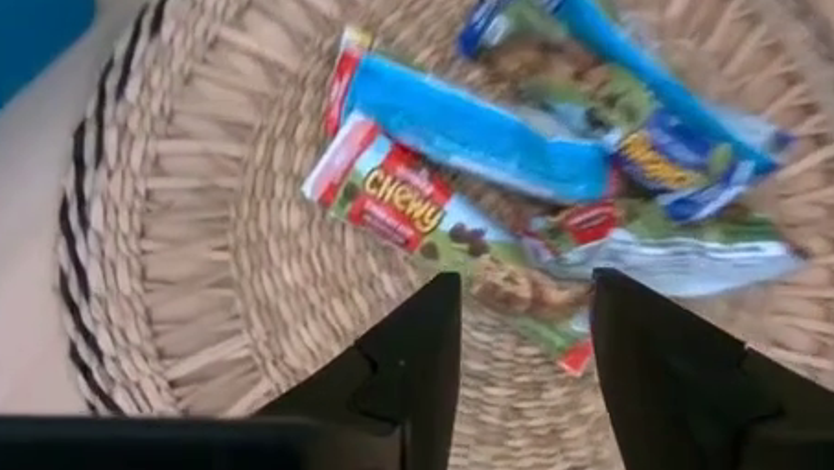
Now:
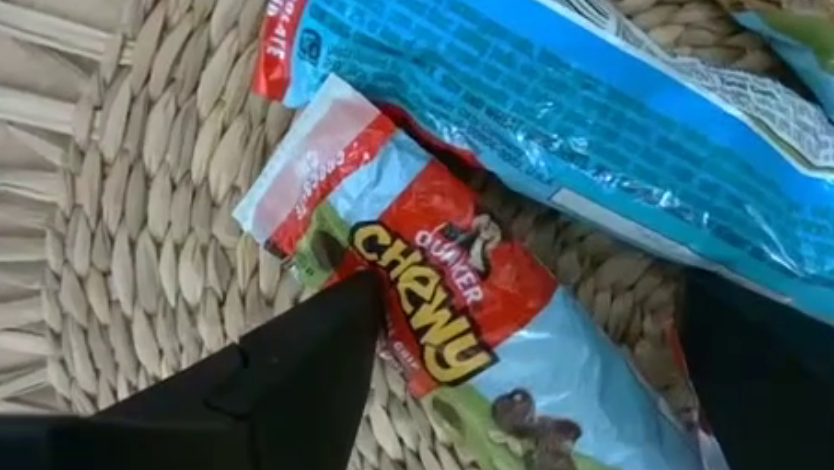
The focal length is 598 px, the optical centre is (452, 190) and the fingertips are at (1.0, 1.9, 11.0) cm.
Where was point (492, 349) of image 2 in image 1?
[443, 209]
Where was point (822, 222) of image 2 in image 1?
[559, 158]
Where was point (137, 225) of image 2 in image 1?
[270, 196]
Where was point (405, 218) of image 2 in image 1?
[391, 165]
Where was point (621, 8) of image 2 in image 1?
[472, 86]
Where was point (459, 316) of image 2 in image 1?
[426, 200]
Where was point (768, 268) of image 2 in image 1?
[541, 178]
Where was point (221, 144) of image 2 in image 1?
[306, 157]
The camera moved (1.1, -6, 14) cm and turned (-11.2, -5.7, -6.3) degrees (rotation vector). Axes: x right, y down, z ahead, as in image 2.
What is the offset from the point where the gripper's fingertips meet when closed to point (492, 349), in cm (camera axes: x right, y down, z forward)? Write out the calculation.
Same point in image 1: (443, 209)
Lens distortion: small
With the camera's turn undone = (443, 209) rotated by (11.2, 5.7, 6.3) degrees = (507, 93)
Disparity in y = 93 − 349 = -256 px
Pixels from centre = 93 − 190 = -97 px
Depth = (focal length × move down − pixels from centre × move ahead) ÷ disparity = (598 × (-6) − (-97) × 14) ÷ (-256) = (-3588 − (-1358)) ÷ (-256) = -2230 ÷ (-256) = 8.7 cm
Right of the camera = (x − centre x) × depth ÷ focal length = (492 − 452) × 8.7 ÷ 598 = 0.6 cm
Down from the camera = (y − centre y) × depth ÷ focal length = (349 − 190) × 8.7 ÷ 598 = 2.3 cm
From the fingertips = (right, down, depth) − fingertips = (0.6, 2.3, 8.7) − (1.0, 1.9, 11.0) = (-0.4, 0.4, -2.3) cm
Is that point where the fingertips would close? yes
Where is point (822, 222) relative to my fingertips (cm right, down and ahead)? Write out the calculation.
Same point in image 1: (559, 158)
Lens distortion: small
With the camera's turn undone = (559, 158) rotated by (11.2, 5.7, 6.3) degrees = (636, 52)
Disparity in x = 636 − 822 = -186 px
Pixels from centre = 636 − 452 = 184 px
Depth = (focal length × move right − pixels from centre × move ahead) ÷ disparity = (598 × 1.1 − 184 × 14) ÷ (-186) = (657.8 − 2576) ÷ (-186) = -1918.2 ÷ (-186) = 10.3 cm
Right of the camera = (x − centre x) × depth ÷ focal length = (822 − 452) × 10.3 ÷ 598 = 6.4 cm
Down from the camera = (y − centre y) × depth ÷ focal length = (222 − 190) × 10.3 ÷ 598 = 0.6 cm
From the fingertips = (right, down, depth) − fingertips = (6.4, 0.6, 10.3) − (1.0, 1.9, 11.0) = (5.4, -1.3, -0.7) cm
Is that point where the fingertips would close? no
